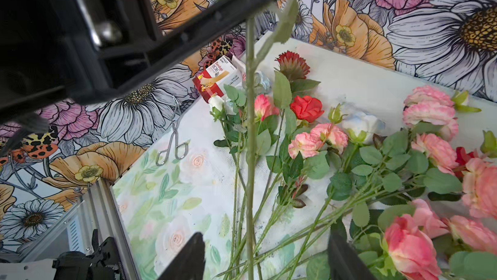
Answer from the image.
The forward offset of the red rose located at (307, 106) from the gripper's fingertips along the approach axis is 36.3 cm.
The left-right offset of the red rose located at (307, 106) with respect to the end effector is 9.2 cm to the right.
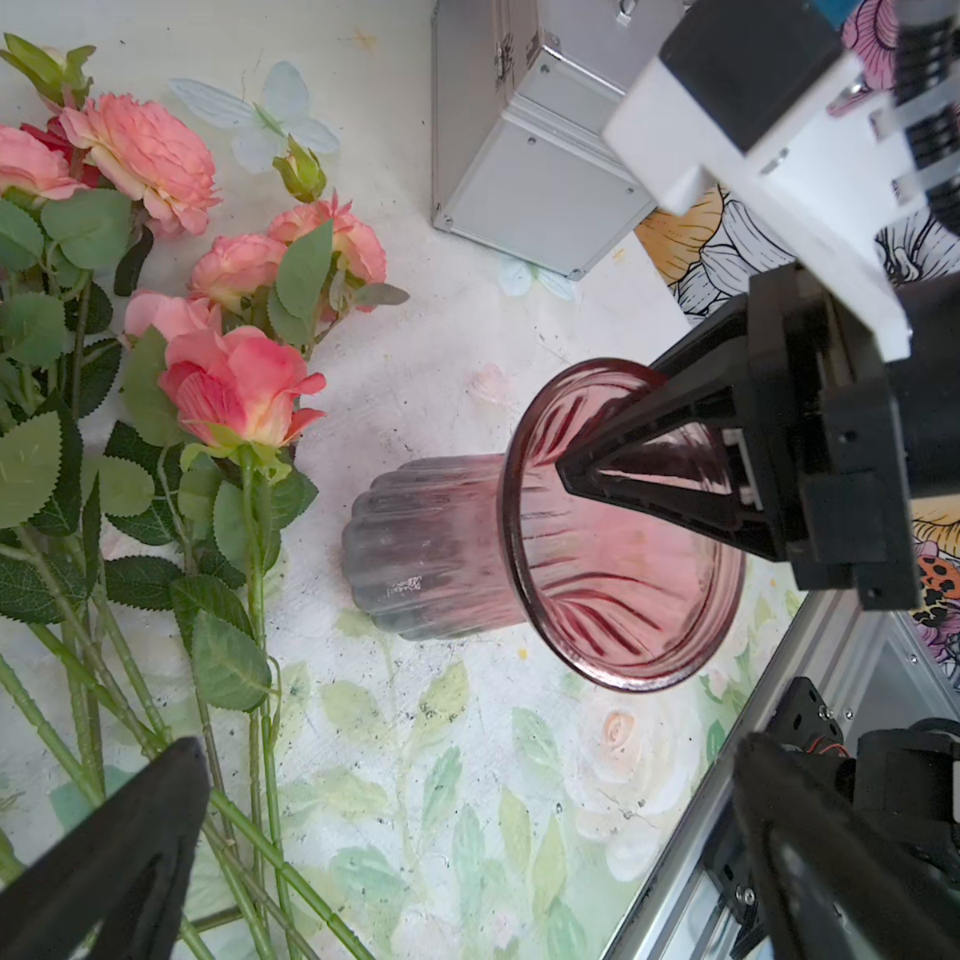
The forward offset of the silver case located at (534, 65) from the gripper's fingertips along the approach axis is 34.5 cm.
The left-right offset of the silver case located at (534, 65) with respect to the end effector is 3.5 cm to the right.
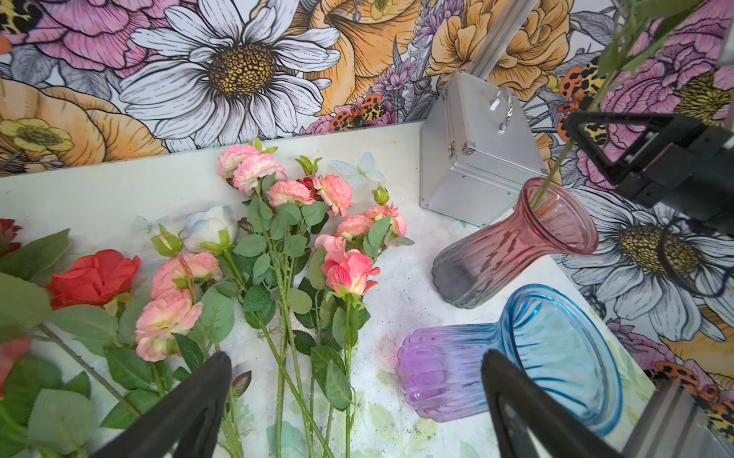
The forward offset of the rose-tinted vase located at (478, 264) from the gripper's fingertips along the approach axis is 25.1 cm.
The left-right offset of the red rose located at (100, 275) with respect to the end effector is 28.6 cm to the left.
